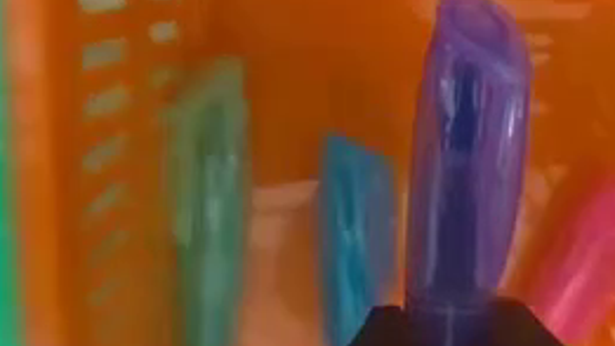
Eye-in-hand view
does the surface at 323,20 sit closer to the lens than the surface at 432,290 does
No.

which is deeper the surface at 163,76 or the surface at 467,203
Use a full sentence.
Between the surface at 163,76 and the surface at 467,203, the greater distance from the camera belongs to the surface at 163,76.

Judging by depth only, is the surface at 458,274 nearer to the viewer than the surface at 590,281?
Yes.

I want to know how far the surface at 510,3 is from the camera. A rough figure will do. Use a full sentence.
Along the camera's viewing axis, the surface at 510,3 is 144 millimeters out.

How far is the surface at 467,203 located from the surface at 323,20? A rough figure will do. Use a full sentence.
The real-world distance between the surface at 467,203 and the surface at 323,20 is approximately 64 millimeters.

